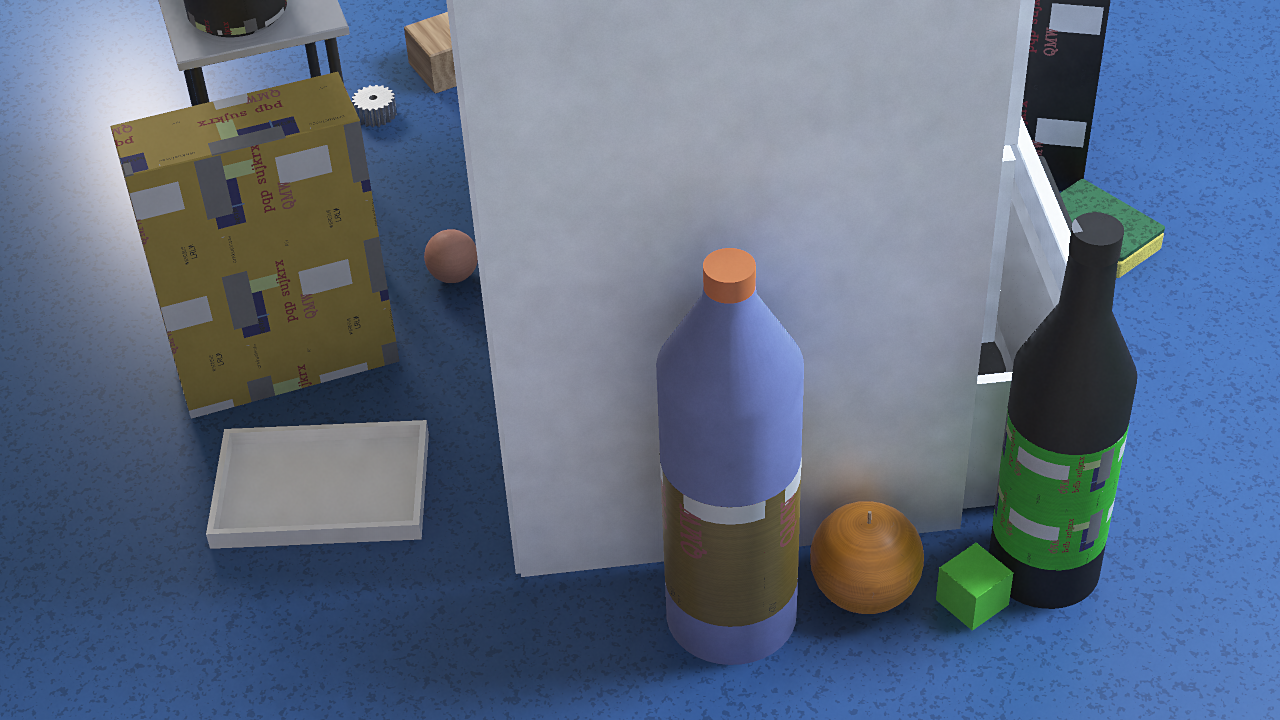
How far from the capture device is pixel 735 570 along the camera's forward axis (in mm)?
1246

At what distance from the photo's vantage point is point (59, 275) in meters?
1.622

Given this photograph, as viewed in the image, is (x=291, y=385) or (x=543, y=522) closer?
(x=543, y=522)

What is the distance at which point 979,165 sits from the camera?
1.167 m

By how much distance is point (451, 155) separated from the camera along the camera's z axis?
171.9 cm

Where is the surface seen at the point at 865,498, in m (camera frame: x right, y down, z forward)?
(0.154, 0.095, 1.358)

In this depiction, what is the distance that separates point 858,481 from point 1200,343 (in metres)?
0.342

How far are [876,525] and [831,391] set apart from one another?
9.6 centimetres

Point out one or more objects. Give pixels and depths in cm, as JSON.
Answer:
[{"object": "box", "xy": [261, 241], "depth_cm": 141.1}]

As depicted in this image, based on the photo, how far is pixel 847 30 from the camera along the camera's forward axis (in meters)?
1.090

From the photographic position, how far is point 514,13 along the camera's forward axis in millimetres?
1059

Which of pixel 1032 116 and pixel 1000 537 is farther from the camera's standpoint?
pixel 1032 116

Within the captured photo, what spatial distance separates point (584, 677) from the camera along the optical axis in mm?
1309

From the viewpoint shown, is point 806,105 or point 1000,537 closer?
point 806,105

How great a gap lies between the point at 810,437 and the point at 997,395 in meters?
0.128

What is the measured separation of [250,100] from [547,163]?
350 mm

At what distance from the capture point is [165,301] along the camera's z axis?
1.416 meters

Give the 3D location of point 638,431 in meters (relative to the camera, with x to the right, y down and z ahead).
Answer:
(-0.001, 0.046, 1.288)
